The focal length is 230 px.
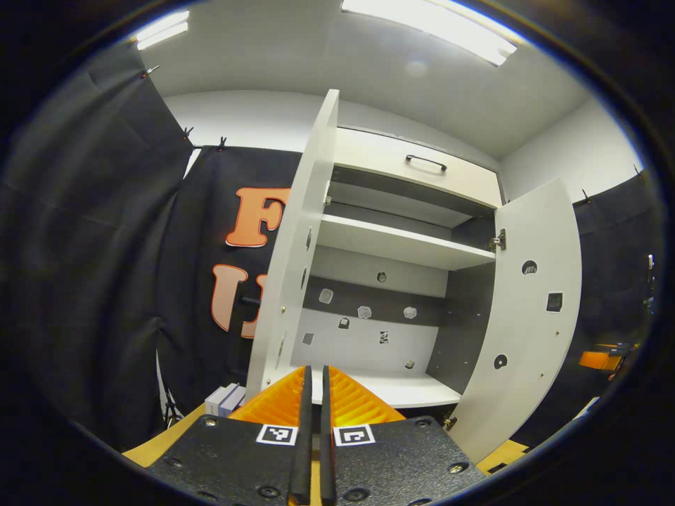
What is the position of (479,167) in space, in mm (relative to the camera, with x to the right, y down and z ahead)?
(443, -296, 546)

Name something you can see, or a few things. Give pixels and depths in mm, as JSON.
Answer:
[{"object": "white bottom board", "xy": [400, 389], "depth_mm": 503}, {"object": "shut drawer", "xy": [415, 165], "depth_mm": 524}, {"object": "white shoe cabinet", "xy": [394, 243], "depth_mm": 542}, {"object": "small box", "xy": [222, 396], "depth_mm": 403}]

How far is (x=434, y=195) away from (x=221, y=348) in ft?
3.408

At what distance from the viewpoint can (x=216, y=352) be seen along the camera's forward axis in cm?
80.2

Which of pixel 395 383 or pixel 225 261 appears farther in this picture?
pixel 225 261

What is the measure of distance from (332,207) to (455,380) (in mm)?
739

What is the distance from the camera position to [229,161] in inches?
37.93

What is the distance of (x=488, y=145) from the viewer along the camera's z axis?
1.827 m

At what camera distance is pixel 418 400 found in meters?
0.420

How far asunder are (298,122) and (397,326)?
69.65 inches

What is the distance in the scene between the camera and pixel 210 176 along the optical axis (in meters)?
0.916

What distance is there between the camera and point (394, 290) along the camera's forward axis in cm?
73.7

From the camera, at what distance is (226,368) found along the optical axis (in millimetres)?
797

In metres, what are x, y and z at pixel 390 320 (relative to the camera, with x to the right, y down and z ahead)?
(0.182, 0.257, 0.717)

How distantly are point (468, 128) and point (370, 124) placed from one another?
3.529 feet

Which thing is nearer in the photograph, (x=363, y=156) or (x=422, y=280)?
(x=363, y=156)

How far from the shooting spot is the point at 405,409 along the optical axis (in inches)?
17.05

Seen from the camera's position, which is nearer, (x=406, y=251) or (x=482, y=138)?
(x=406, y=251)
